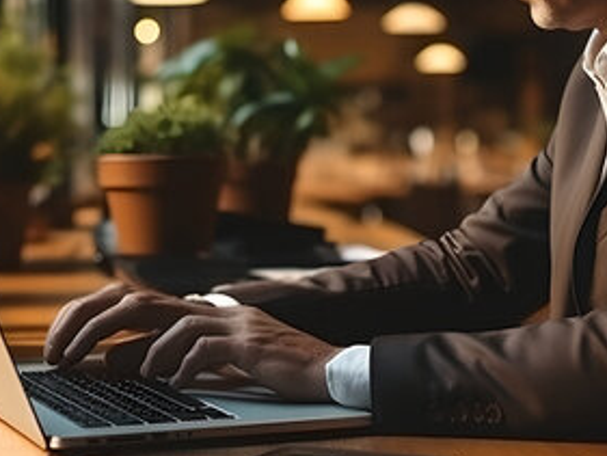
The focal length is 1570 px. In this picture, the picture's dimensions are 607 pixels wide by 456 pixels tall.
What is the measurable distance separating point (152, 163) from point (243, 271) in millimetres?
363

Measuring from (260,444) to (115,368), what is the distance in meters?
0.32

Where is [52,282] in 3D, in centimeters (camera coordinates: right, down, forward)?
(-48, 10, 302)

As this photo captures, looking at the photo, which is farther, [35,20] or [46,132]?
[35,20]

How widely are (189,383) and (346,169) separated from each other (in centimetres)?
1449

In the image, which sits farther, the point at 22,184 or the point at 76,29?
the point at 76,29

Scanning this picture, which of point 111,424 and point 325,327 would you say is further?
point 325,327

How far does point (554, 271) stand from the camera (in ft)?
6.50

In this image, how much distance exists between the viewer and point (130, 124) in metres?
2.95

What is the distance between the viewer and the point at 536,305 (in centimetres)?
230

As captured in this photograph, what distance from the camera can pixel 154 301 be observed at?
1693 mm

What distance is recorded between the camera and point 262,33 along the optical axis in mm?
4305

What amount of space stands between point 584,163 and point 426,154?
12.2m

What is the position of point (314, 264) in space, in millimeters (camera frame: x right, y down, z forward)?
(20, 68, 2916)

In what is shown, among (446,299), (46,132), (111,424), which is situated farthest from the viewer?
(46,132)

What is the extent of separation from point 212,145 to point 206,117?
0.06 meters

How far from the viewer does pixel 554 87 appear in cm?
1581

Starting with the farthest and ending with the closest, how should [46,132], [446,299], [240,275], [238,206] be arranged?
[238,206] > [46,132] > [240,275] > [446,299]

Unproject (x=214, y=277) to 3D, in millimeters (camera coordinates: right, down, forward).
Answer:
(-145, 81, 2568)

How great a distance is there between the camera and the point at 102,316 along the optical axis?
5.48ft

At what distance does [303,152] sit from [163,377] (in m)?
2.16

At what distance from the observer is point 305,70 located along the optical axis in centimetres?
378

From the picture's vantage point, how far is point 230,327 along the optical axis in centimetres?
157
